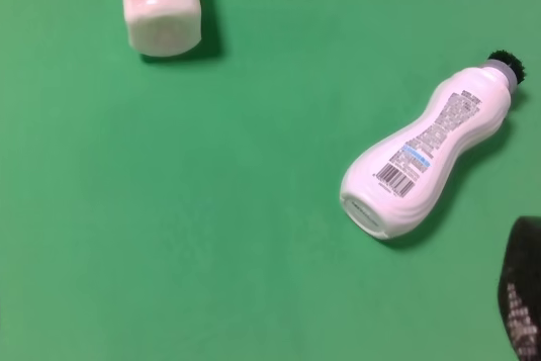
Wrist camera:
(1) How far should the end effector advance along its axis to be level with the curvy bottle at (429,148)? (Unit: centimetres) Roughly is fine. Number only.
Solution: 21
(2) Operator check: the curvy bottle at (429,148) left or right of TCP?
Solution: right
